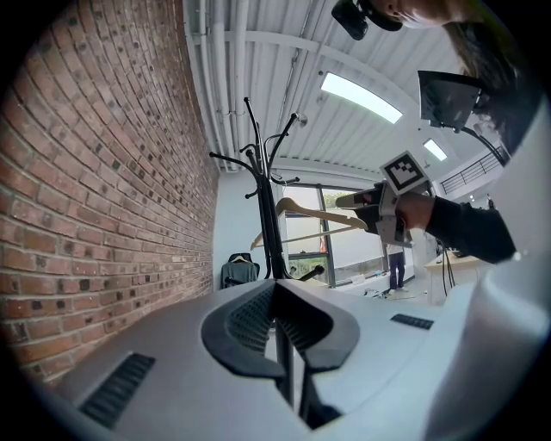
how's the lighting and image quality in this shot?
it's brightly lit but a bit soft, with strong fisheye distortion and dark corners.
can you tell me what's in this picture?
it's a fisheye view from a gripper in a bright room with a brick wall, showing a black coat stand, a wooden hanger and a person holding a second device with a square black and white marker on it.
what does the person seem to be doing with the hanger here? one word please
hanging
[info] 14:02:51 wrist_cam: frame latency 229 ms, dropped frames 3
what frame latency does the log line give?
the frame latency is 229 ms.
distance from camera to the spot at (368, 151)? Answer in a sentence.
That's 2.24 m.
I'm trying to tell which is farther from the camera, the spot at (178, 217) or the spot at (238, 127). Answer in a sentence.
The spot at (238, 127) is farther.
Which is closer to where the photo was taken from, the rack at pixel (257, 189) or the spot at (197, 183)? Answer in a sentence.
The rack at pixel (257, 189) is nearer the lens.
